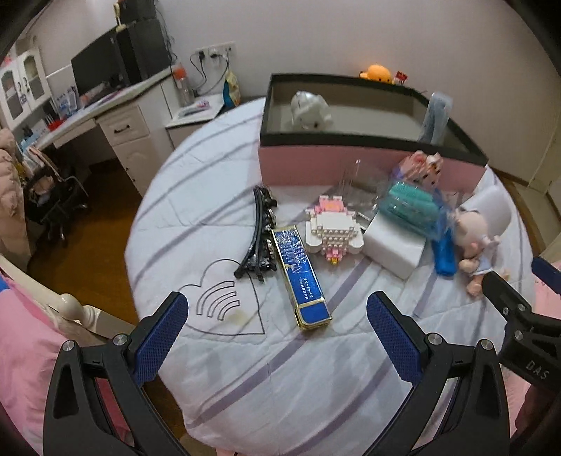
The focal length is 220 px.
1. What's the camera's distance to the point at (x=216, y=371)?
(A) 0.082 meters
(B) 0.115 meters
(B) 0.115 meters
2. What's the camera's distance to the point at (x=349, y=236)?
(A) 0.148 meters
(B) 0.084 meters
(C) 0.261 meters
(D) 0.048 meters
(A) 0.148 meters
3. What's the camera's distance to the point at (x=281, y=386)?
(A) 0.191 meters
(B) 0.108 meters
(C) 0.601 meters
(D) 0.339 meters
(B) 0.108 meters
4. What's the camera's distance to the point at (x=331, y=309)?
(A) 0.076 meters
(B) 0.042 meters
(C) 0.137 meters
(C) 0.137 meters
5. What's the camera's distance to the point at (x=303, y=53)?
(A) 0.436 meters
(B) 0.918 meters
(B) 0.918 meters
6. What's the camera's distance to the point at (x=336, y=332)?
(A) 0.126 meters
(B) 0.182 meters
(A) 0.126 meters
